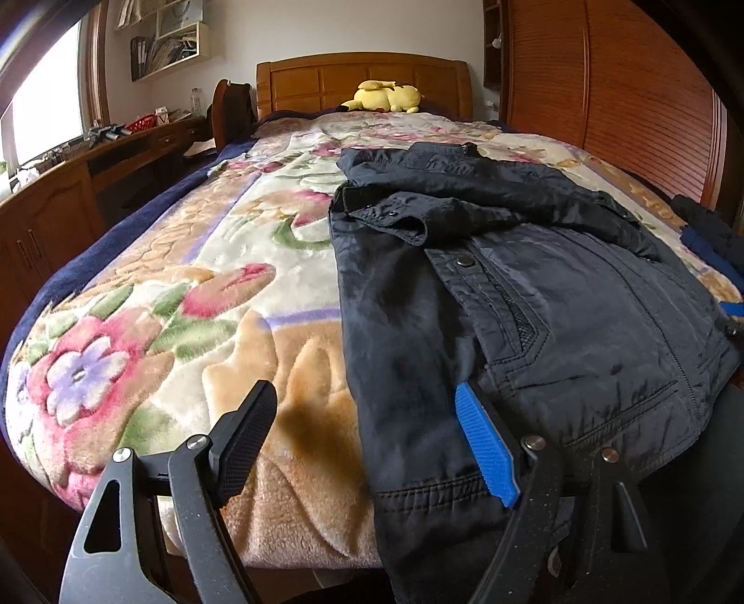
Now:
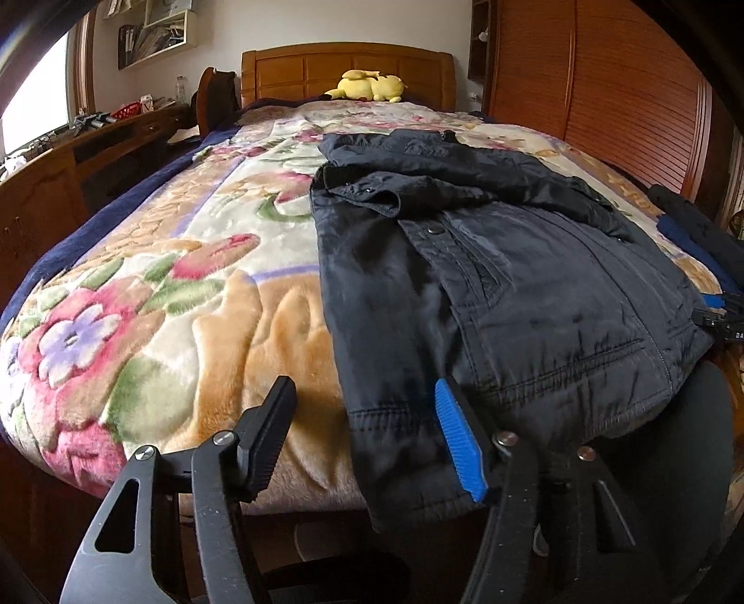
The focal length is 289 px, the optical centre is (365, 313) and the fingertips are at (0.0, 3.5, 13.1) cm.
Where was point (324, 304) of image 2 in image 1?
[346, 361]
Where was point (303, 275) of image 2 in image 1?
[323, 322]
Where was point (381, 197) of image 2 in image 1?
[406, 222]
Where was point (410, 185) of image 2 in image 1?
[436, 209]
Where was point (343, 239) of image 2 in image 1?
[366, 279]
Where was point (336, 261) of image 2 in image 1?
[359, 308]
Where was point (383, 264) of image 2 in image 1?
[412, 311]
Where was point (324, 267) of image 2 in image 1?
[346, 316]
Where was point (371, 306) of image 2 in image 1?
[400, 369]
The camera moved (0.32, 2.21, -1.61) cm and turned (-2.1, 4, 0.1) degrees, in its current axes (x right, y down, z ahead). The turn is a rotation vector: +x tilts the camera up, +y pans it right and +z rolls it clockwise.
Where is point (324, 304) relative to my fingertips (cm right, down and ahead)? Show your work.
Match in image 1: (346, 361)
Lens distortion: small
Without the rotation = (346, 361) rotated by (2.1, -4, -0.1) degrees = (326, 351)
Disparity in y = 351 - 304 = 47 px
Pixels from centre = 351 - 313 = 38 px
Depth = (focal length * move down - pixels from centre * move ahead) / disparity = (289 * 2.21 - 38 * (-1.61)) / 47 = (638.69 - (-61.18)) / 47 = 699.87 / 47 = 14.9 cm
Right of the camera = (x - centre x) * depth / focal length = (324 - 365) * 14.9 / 289 = -2.1 cm
Down from the camera = (y - centre y) * depth / focal length = (304 - 313) * 14.9 / 289 = -0.5 cm
From the fingertips = (right, down, depth) - fingertips = (-2.1, -0.5, 14.9) - (0.0, 3.5, 13.1) = (-2.1, -4.0, 1.8) cm
Between the fingers? no
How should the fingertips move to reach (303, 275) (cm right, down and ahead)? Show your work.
Match in image 1: (323, 322)
Lens distortion: small
Without the rotation = (323, 322) rotated by (2.1, -4, -0.1) degrees = (302, 312)
Disparity in y = 312 - 275 = 37 px
Pixels from centre = 312 - 313 = -1 px
Depth = (focal length * move down - pixels from centre * move ahead) / disparity = (289 * 2.21 - (-1) * (-1.61)) / 37 = (638.69 - 1.61) / 37 = 637.08 / 37 = 17.2 cm
Right of the camera = (x - centre x) * depth / focal length = (303 - 365) * 17.2 / 289 = -3.7 cm
Down from the camera = (y - centre y) * depth / focal length = (275 - 313) * 17.2 / 289 = -2.3 cm
From the fingertips = (right, down, depth) - fingertips = (-3.7, -2.3, 17.2) - (0.0, 3.5, 13.1) = (-3.7, -5.8, 4.1) cm
Between the fingers? no
